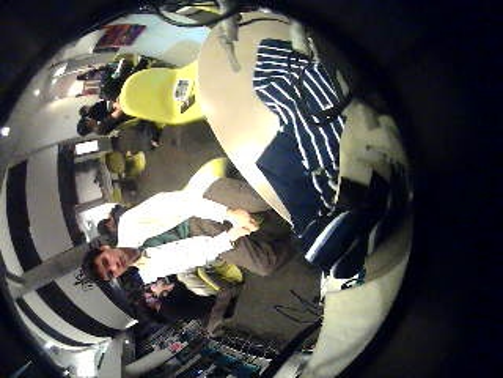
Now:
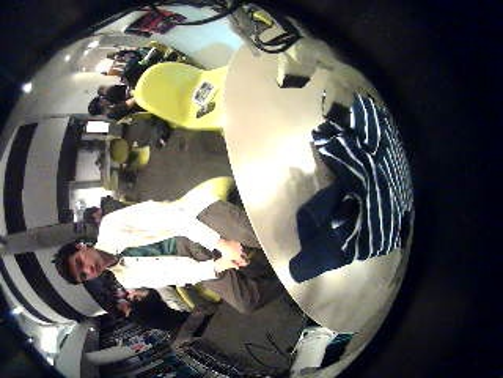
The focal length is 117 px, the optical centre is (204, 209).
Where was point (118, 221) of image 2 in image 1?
[134, 216]
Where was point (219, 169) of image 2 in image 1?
[212, 153]
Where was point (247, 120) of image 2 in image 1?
[220, 103]
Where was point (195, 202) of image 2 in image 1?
[198, 184]
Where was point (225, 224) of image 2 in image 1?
[229, 196]
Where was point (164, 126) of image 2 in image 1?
[152, 129]
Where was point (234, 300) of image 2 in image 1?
[253, 263]
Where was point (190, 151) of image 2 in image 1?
[183, 145]
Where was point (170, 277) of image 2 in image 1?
[191, 258]
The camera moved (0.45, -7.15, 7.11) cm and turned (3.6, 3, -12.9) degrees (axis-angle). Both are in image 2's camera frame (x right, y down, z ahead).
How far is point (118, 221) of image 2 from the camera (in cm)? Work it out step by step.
In image 1: (134, 216)
Lens distortion: too large to triangulate
Depth ≈ 47.4 cm
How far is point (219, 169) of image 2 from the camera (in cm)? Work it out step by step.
In image 1: (212, 153)
Lens distortion: small
With the camera's turn undone = (212, 153) rotated by (-3.6, -3, 12.9) degrees = (217, 164)
Shift in y = 164 − 169 = -5 px, too small to triangulate
Depth ≈ 116.0 cm
